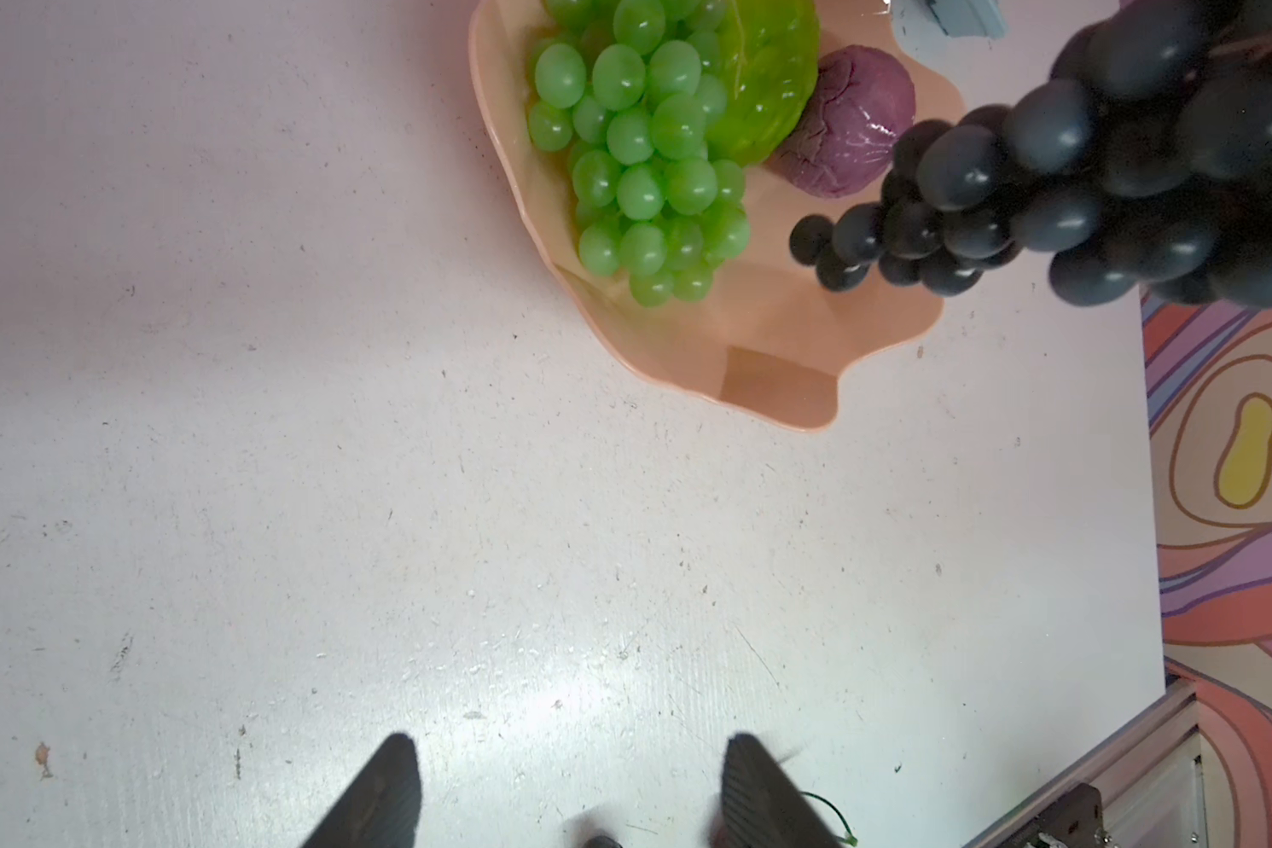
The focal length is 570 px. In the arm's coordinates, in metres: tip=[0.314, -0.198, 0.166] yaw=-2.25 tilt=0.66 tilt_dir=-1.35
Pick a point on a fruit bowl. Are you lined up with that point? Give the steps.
Fruit bowl: at (761, 350)
Going straight down, the gripper lands at: (394, 595)
Gap right in the picture ~ 0.162 m
Gap up in the picture ~ 0.100 m
Picture right, in the arm's axes = (cos(yaw), sin(yaw)) = (cos(-2.25), sin(-2.25)) = (-0.628, -0.778)
Picture up, in the arm's axes = (-sin(yaw), cos(yaw)) = (0.778, -0.628)
Move = gap right * picture right + gap up * picture up = 0.162 * (-0.628, -0.778) + 0.100 * (0.778, -0.628) = (-0.024, -0.189) m
Target = tip + move = (0.314, -0.198) + (-0.024, -0.189) = (0.290, -0.387) m
Distance to move = sqrt((-0.024)**2 + (-0.189)**2) = 0.191 m
Lined up (within 0.02 m)? 0.191 >= 0.02, so no
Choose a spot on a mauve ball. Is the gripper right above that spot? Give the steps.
Mauve ball: at (829, 158)
Going straight down, the gripper lands at: (394, 595)
Gap right in the picture ~ 0.180 m
Gap up in the picture ~ 0.180 m
Picture right, in the arm's axes = (cos(yaw), sin(yaw)) = (cos(-2.25), sin(-2.25)) = (-0.628, -0.778)
Picture up, in the arm's axes = (-sin(yaw), cos(yaw)) = (0.778, -0.628)
Move = gap right * picture right + gap up * picture up = 0.180 * (-0.628, -0.778) + 0.180 * (0.778, -0.628) = (0.027, -0.253) m
Target = tip + move = (0.314, -0.198) + (0.027, -0.253) = (0.341, -0.451) m
Distance to move = sqrt(0.027**2 + (-0.253)**2) = 0.254 m
Lined up (within 0.02 m)? 0.254 >= 0.02, so no
